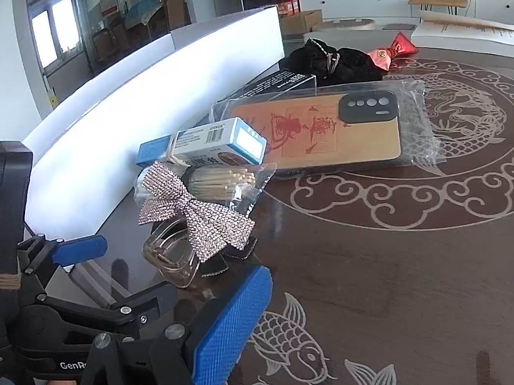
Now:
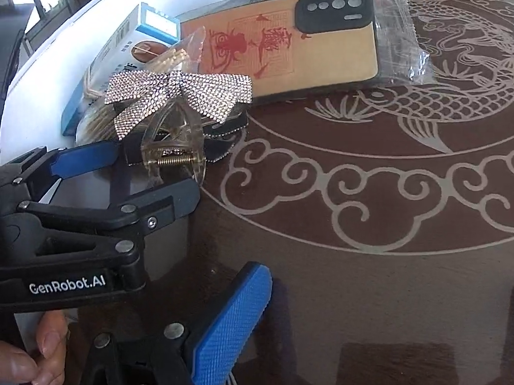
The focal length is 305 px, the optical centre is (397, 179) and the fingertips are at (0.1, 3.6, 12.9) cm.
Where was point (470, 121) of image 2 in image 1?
[458, 157]
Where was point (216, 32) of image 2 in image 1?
[277, 115]
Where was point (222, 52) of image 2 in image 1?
[281, 131]
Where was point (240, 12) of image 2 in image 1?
[296, 102]
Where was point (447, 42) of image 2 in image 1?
[442, 106]
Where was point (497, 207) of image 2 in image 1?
[476, 204]
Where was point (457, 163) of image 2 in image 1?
[449, 181]
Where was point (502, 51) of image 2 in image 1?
[482, 110]
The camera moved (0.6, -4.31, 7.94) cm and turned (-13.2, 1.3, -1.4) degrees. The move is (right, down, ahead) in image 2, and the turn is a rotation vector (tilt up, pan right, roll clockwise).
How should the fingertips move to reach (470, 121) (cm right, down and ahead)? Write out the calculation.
In image 1: (458, 157)
Lens distortion: small
With the camera's turn undone = (458, 157) rotated by (13.2, -1.3, 1.4) degrees = (455, 86)
Shift in y = 86 - 121 = -35 px
Pixels from centre = 86 - 179 = -93 px
Depth = (focal length × move down - pixels from centre × move ahead) / shift = (305 × (-4.31) - (-93) × 7.94) / (-35) = (-1314.55 - (-738.42)) / (-35) = -576.13 / (-35) = 16.5 cm
Right of the camera = (x - centre x) × depth / focal length = (470 - 397) × 16.5 / 305 = 3.9 cm
Down from the camera = (y - centre y) × depth / focal length = (121 - 179) × 16.5 / 305 = -3.1 cm
From the fingertips = (right, down, depth) - fingertips = (3.9, -3.1, 16.5) - (0.1, 3.6, 12.9) = (3.8, -6.7, 3.6) cm
If I closed now, would that point be between the fingertips? no
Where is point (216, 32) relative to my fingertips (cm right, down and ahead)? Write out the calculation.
In image 1: (277, 115)
Lens distortion: too large to triangulate
Estimated depth ≈ 16.2 cm
Right of the camera ≈ -12.2 cm
Down from the camera ≈ -9.9 cm
From the fingertips = (right, down, depth) - fingertips = (-12.2, -9.9, 16.2) - (0.1, 3.6, 12.9) = (-12.3, -13.5, 3.3) cm
If I closed now, would that point be between the fingertips? no
